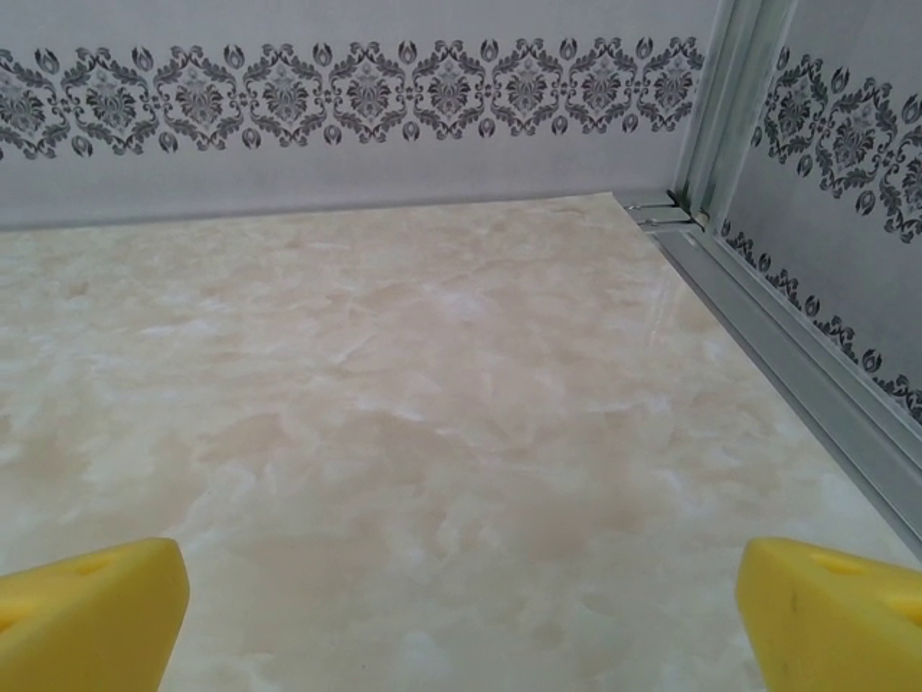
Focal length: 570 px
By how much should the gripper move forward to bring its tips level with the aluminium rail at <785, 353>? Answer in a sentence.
Looking down the gripper's axis, the fingertips are behind the aluminium rail at <785, 353> by 23.5 centimetres.
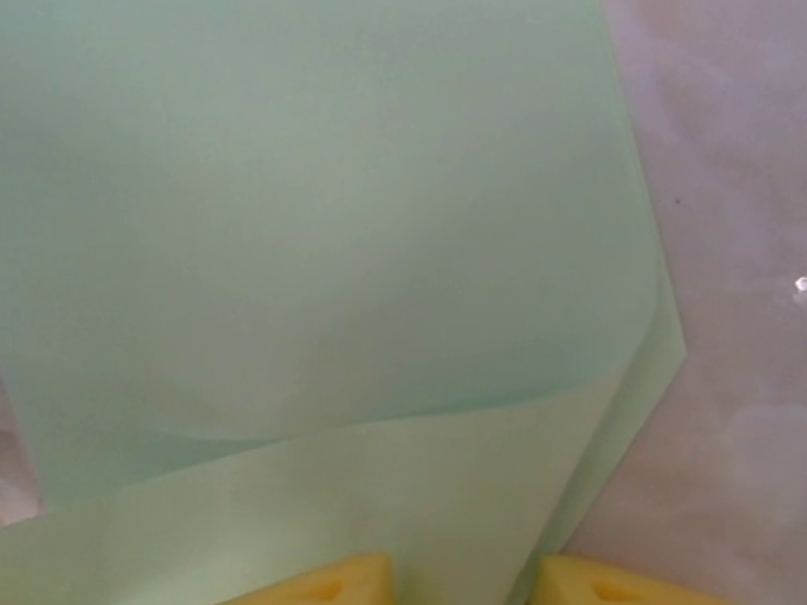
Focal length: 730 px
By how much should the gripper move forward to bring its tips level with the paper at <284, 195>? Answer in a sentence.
Looking down the gripper's axis, the fingertips are behind the paper at <284, 195> by 2.1 centimetres.
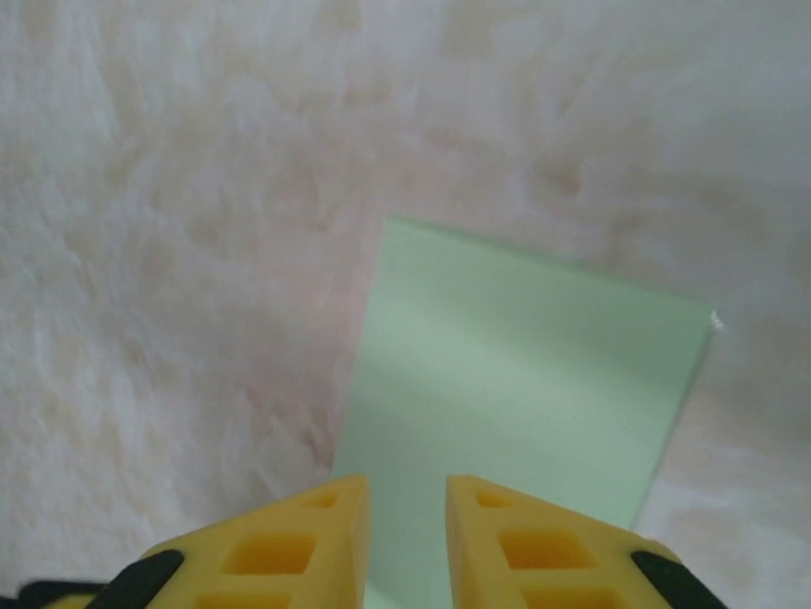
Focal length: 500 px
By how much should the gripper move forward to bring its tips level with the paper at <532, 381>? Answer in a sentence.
Looking down the gripper's axis, the fingertips are behind the paper at <532, 381> by 4.4 centimetres.
